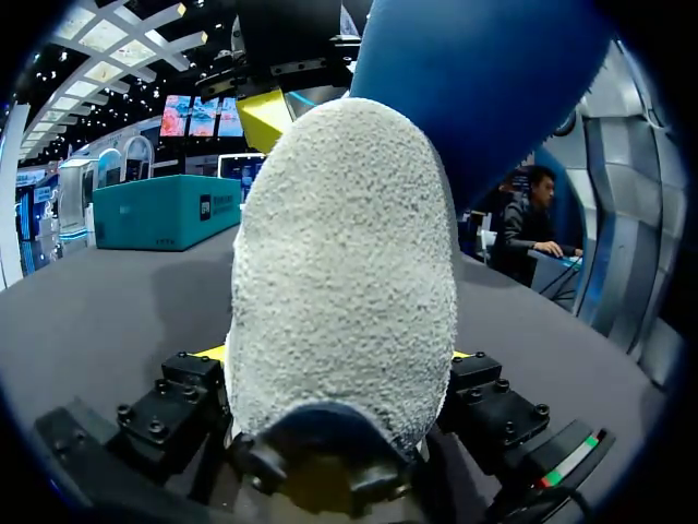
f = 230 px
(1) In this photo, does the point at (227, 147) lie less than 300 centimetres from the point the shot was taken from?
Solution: no
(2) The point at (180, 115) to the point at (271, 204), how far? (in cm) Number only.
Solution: 574.9
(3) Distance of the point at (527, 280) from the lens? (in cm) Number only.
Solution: 100.5
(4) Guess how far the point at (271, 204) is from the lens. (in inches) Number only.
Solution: 2.0
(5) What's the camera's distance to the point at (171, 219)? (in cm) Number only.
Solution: 33.0
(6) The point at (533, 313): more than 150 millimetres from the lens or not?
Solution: yes
